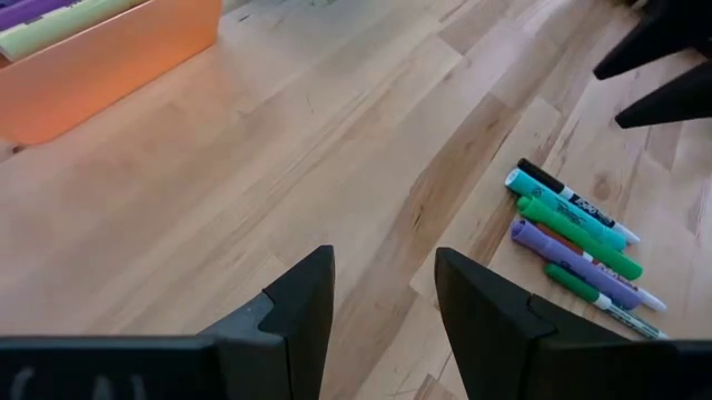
[INFO] the orange bin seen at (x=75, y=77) up/down from approach axis (gripper frame) (cm): 5 up
[INFO] the orange bin lateral offset from jaws (cm): 18 left
[INFO] the teal marker seen at (x=520, y=182) approach depth from the jaw tips (cm): 21
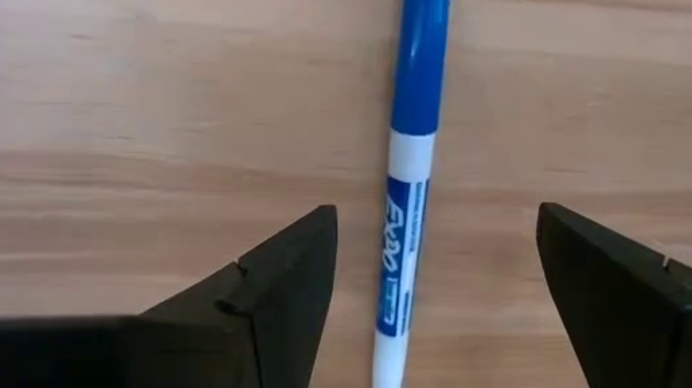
[INFO] the blue marker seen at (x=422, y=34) up/down from approach axis (gripper frame) (cm): 4 up
[INFO] the blue marker approach depth from the jaw tips (cm): 1
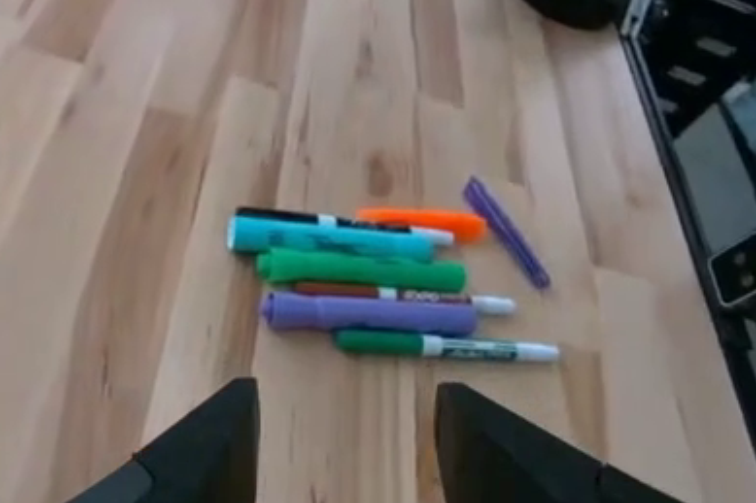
[INFO] the marker seen at (x=356, y=340) approach depth from the jaw tips (cm): 21
